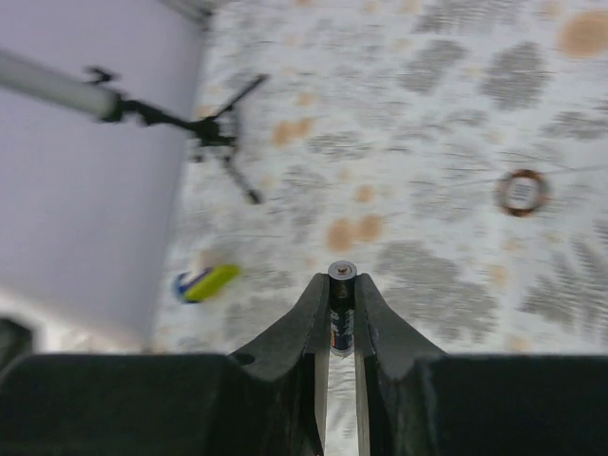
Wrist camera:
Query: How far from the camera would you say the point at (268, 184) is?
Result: 0.56 m or so.
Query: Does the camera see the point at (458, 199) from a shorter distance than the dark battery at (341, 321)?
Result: nope
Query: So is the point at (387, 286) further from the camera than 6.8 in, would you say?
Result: yep
